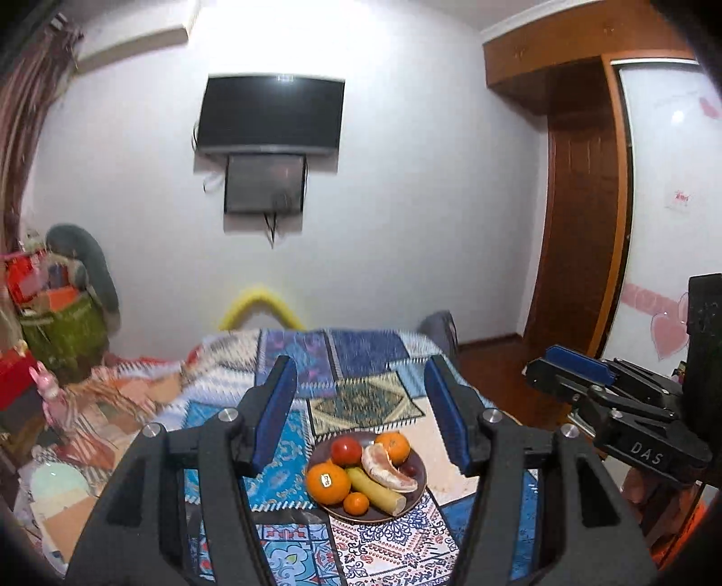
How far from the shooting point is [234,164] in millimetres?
1122

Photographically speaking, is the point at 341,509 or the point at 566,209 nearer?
the point at 341,509

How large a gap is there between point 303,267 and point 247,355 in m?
0.854

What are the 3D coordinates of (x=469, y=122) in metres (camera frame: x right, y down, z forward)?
(0.713, -1.121, 1.507)

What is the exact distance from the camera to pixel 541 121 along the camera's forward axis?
1650mm

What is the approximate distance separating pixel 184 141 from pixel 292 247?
84.2 centimetres

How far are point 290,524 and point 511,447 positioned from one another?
0.391 metres

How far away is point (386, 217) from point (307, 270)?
0.534 m

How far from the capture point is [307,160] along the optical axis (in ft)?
4.263

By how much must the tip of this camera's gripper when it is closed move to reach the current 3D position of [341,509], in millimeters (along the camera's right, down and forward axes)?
(-30, 287, 184)

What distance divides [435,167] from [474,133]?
0.443 m

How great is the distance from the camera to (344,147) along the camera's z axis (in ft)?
4.383

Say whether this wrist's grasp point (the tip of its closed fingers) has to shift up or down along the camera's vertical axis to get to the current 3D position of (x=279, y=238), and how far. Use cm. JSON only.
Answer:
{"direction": "up", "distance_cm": 30.5}

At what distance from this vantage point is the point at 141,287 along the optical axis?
115.9cm

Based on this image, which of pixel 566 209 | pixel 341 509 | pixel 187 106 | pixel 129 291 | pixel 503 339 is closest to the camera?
pixel 341 509

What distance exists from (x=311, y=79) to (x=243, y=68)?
0.391 metres

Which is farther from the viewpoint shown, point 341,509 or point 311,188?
point 311,188

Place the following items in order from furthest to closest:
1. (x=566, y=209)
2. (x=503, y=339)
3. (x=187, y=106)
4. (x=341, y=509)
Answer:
(x=503, y=339)
(x=566, y=209)
(x=187, y=106)
(x=341, y=509)

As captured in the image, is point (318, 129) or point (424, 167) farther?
point (424, 167)

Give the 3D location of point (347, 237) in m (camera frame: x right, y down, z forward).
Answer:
(-0.081, -0.286, 1.484)

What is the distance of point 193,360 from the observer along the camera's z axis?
0.727 meters

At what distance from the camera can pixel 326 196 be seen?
4.544 ft

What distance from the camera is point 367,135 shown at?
4.431 feet

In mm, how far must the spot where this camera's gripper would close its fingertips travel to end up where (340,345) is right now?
677

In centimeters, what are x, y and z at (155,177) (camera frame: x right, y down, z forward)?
(-106.7, -58.2, 104.5)

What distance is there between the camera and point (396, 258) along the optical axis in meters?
1.614

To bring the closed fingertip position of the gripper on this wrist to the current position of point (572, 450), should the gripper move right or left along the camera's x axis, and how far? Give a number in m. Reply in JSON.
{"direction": "right", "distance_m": 0.059}
